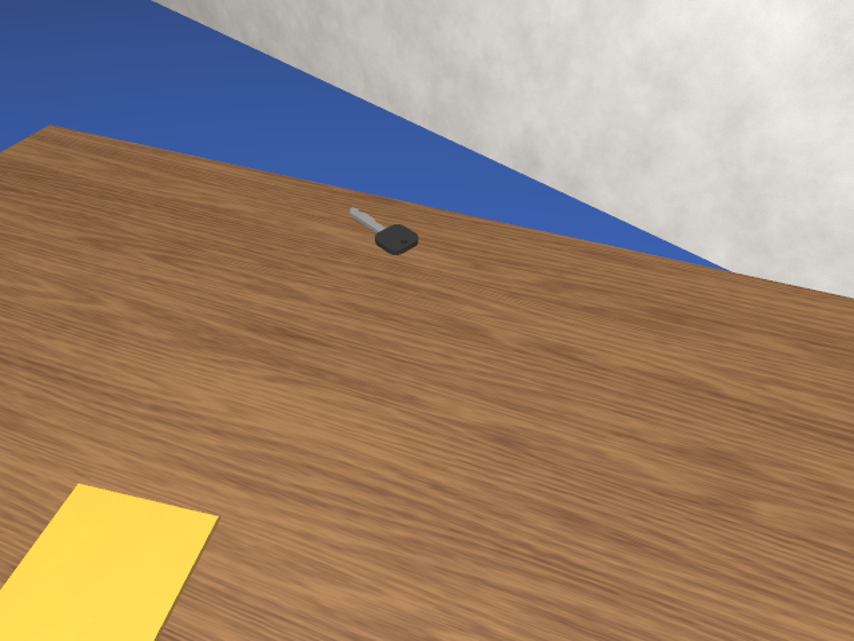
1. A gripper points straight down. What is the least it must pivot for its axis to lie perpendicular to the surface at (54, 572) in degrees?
approximately 0 degrees
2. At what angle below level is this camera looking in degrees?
approximately 44 degrees
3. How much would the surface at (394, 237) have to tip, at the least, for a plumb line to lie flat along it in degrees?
approximately 89 degrees
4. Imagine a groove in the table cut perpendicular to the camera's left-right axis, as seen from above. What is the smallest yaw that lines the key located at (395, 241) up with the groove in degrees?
approximately 45 degrees
